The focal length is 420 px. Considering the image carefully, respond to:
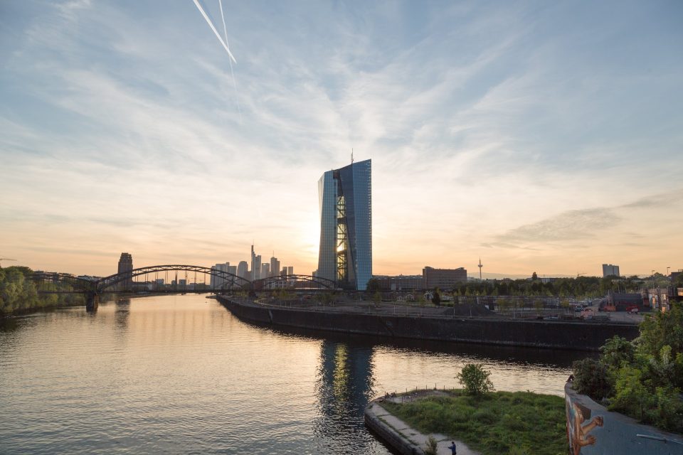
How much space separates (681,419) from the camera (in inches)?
549

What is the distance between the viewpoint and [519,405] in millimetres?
29578

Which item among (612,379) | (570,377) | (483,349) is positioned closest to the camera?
(612,379)

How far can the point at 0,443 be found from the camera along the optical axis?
94.6ft

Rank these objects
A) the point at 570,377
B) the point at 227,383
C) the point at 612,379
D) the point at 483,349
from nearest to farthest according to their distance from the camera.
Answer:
the point at 612,379 < the point at 570,377 < the point at 227,383 < the point at 483,349

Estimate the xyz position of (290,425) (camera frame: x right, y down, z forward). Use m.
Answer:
(-3.96, 15.42, 32.44)

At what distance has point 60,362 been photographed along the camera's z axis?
5634cm

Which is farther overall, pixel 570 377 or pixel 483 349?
pixel 483 349

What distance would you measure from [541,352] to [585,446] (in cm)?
5217

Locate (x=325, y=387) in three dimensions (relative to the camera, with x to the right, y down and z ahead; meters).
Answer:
(-1.73, 17.29, 45.12)

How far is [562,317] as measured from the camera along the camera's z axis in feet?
240

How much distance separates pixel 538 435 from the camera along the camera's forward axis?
23812 millimetres

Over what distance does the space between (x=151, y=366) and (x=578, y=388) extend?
174ft

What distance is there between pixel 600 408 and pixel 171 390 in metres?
39.7

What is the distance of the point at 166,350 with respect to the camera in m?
70.2

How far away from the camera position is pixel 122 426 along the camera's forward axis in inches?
1270

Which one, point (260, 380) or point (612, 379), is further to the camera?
point (260, 380)

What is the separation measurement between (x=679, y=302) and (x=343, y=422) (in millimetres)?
23694

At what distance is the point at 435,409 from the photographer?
28688mm

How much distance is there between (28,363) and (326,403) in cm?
4324

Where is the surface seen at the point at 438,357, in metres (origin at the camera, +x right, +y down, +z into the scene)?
(14.08, 18.93, 60.44)

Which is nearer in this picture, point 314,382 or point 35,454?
point 35,454

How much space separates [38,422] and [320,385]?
82.9ft
